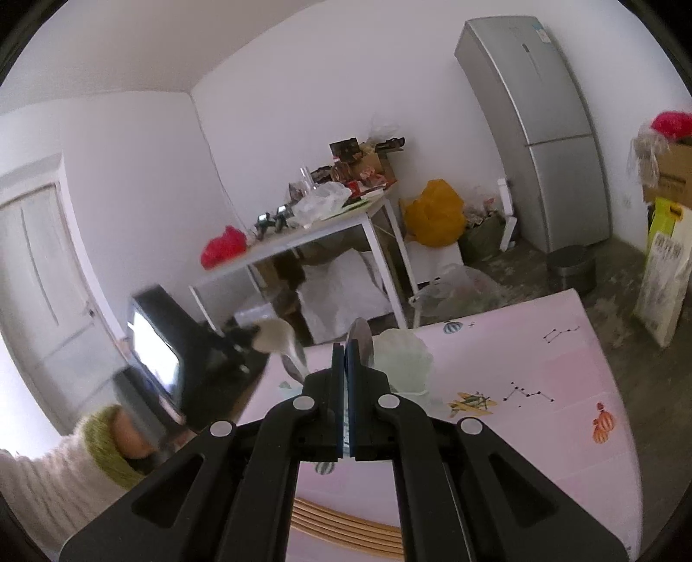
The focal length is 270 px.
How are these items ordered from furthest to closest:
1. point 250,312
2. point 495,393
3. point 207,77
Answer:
point 207,77
point 250,312
point 495,393

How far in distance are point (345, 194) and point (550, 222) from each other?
4.282ft

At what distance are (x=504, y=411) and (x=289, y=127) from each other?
2.448m

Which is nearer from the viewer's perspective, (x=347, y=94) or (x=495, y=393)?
(x=495, y=393)

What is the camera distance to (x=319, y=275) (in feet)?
5.452

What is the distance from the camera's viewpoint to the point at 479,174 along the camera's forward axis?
5.735ft

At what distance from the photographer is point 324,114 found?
6.250 feet

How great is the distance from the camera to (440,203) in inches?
64.69

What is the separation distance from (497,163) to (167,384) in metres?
2.266

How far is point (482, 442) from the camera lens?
59 millimetres

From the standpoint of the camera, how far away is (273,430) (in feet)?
0.219

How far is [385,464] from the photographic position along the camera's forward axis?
0.294 m

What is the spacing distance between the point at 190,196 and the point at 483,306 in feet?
8.127

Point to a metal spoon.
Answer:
(361, 342)

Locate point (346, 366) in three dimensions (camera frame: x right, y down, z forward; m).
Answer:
(0.002, 0.033, 0.107)

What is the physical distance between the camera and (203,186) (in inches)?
88.07

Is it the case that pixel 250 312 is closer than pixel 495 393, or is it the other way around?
pixel 495 393

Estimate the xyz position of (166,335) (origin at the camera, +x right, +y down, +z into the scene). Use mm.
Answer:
(-112, 32, 140)
